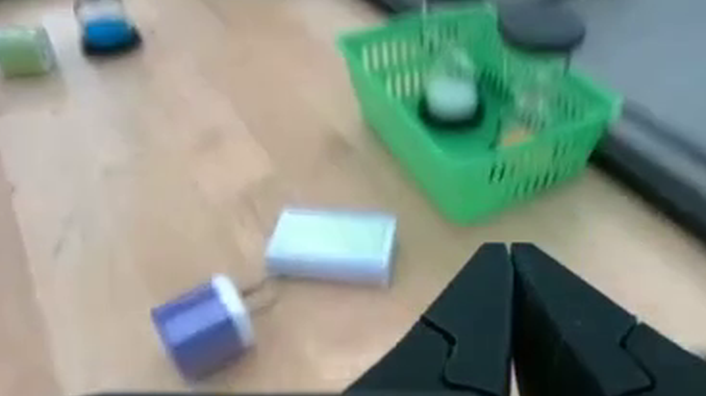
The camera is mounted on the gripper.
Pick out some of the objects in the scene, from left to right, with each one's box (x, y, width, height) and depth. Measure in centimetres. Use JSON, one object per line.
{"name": "green plastic basket", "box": [339, 4, 280, 219], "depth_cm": 31.6}
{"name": "clear hourglass", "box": [498, 4, 87, 142], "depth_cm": 31.4}

